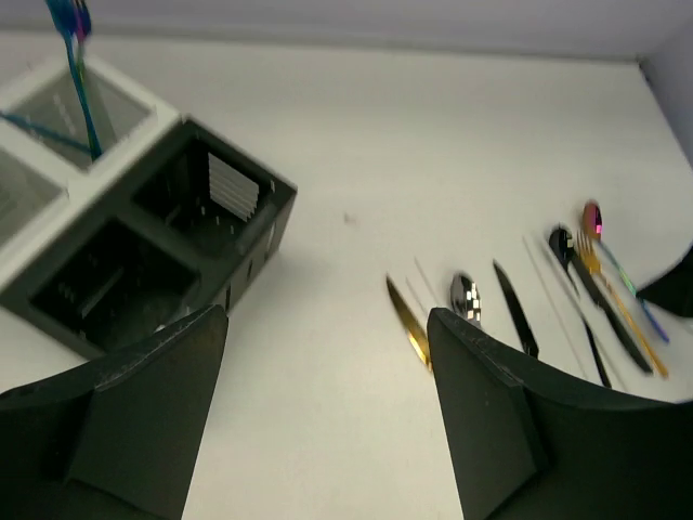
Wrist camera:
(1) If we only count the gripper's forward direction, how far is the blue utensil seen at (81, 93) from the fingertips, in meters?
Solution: Roughly 0.231m ahead of the tips.
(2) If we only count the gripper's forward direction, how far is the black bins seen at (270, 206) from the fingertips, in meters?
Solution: Roughly 0.161m ahead of the tips.
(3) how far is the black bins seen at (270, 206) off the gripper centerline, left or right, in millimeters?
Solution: Roughly 51mm to the left.
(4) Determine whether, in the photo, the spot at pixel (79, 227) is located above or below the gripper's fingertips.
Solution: In the photo, the spot at pixel (79, 227) is above the gripper's fingertips.
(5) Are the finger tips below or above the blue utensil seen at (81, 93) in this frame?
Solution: In the frame, the finger tips are below the blue utensil seen at (81, 93).
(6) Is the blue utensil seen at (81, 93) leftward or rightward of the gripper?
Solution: Left, I think.
